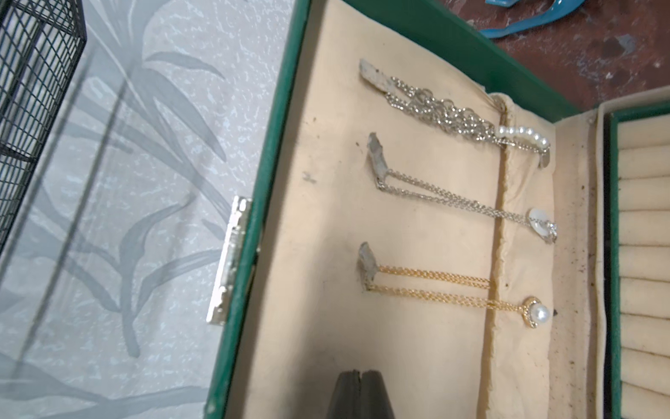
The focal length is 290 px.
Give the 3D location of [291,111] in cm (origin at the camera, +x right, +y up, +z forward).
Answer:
(-1.6, 3.4, 11.2)

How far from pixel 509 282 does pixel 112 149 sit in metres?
0.450

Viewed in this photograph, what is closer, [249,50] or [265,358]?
[265,358]

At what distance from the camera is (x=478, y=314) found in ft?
0.439

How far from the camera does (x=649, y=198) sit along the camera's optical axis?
131 mm

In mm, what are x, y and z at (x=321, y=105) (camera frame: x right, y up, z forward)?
(-5, 39, 118)

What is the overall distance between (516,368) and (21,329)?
476 mm

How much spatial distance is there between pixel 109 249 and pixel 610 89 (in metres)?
0.534

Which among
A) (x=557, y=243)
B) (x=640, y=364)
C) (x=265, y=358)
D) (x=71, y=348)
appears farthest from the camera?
(x=71, y=348)

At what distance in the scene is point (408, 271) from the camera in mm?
121

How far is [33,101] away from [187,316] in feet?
0.943

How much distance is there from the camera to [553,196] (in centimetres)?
16.2

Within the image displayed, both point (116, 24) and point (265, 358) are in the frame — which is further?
point (116, 24)

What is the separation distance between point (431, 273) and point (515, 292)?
0.174ft

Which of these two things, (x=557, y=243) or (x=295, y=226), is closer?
(x=295, y=226)

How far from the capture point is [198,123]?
0.446 meters

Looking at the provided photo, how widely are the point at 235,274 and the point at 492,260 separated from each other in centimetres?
12.7

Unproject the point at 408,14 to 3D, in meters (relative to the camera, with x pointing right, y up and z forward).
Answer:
(0.034, 0.082, 0.131)

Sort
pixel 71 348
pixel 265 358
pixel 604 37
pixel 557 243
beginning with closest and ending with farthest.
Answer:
1. pixel 265 358
2. pixel 557 243
3. pixel 604 37
4. pixel 71 348

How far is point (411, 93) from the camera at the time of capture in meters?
0.136

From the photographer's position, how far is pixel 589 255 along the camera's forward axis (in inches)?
5.48

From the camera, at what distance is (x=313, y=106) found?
0.117 metres

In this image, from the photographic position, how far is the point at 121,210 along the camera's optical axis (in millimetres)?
389
